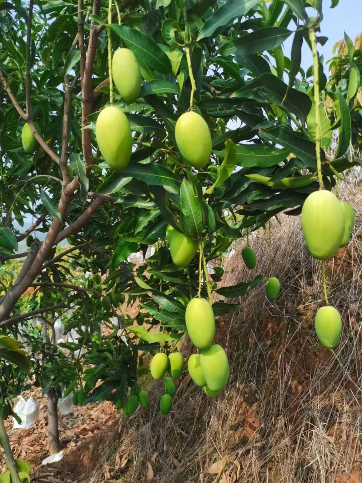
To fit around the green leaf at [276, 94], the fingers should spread 1.7 in.
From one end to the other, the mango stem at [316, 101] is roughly 9.4 in.
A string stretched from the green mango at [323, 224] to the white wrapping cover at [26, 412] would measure 145.8 in.
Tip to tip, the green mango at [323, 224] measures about 4.2 in.
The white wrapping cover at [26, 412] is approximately 6.7 in in width.
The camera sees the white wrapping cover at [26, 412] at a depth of 166.9 in.
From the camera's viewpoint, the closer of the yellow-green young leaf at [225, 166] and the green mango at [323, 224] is the green mango.
